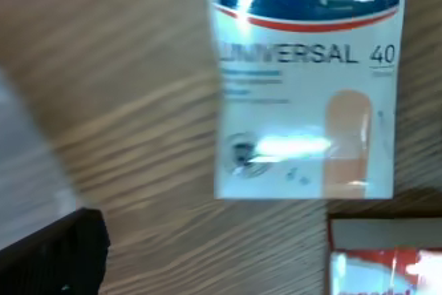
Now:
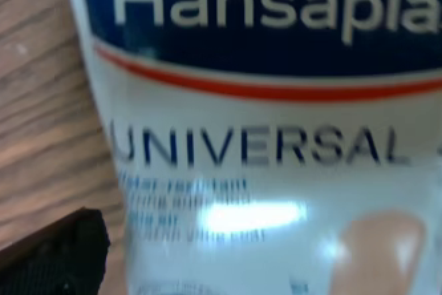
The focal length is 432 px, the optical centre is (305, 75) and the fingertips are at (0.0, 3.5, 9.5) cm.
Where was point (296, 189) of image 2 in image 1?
[304, 76]
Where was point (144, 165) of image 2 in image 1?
[233, 62]
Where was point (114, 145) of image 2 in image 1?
[221, 53]
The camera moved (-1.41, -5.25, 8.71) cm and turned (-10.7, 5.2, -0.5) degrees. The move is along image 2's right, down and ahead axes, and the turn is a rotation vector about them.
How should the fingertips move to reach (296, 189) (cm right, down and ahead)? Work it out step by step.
Match in image 1: (304, 76)
Lens distortion: small
With the camera's turn undone = (304, 76) rotated by (10.7, -5.2, 0.5) degrees = (265, -6)
Shift in y = -6 - 189 = -195 px
Pixels from centre = -6 - 75 = -81 px
Depth = (focal length * move down - pixels from centre * move ahead) / shift = (432 * (-5.25) - (-81) * 8.71) / (-195) = (-2268 - (-705.51)) / (-195) = -1562.49 / (-195) = 8.0 cm
Right of the camera = (x - centre x) * depth / focal length = (296 - 305) * 8.0 / 432 = -0.2 cm
Down from the camera = (y - centre y) * depth / focal length = (189 - 75) * 8.0 / 432 = 2.1 cm
Offset = (right, down, depth) - fingertips = (-0.2, 2.1, 8.0) - (0.0, 3.5, 9.5) = (-0.2, -1.4, -1.5) cm
Between the fingers? no
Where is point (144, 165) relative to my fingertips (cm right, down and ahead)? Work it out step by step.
Match in image 1: (233, 62)
Lens distortion: small
With the camera's turn undone = (233, 62) rotated by (10.7, -5.2, 0.5) degrees = (190, -22)
Shift in y = -22 - 165 = -187 px
Pixels from centre = -22 - 75 = -97 px
Depth = (focal length * move down - pixels from centre * move ahead) / shift = (432 * (-5.25) - (-97) * 8.71) / (-187) = (-2268 - (-844.87)) / (-187) = -1423.13 / (-187) = 7.6 cm
Right of the camera = (x - centre x) * depth / focal length = (144 - 305) * 7.6 / 432 = -2.8 cm
Down from the camera = (y - centre y) * depth / focal length = (165 - 75) * 7.6 / 432 = 1.6 cm
Offset = (right, down, depth) - fingertips = (-2.8, 1.6, 7.6) - (0.0, 3.5, 9.5) = (-2.8, -1.9, -1.9) cm
Between the fingers? no
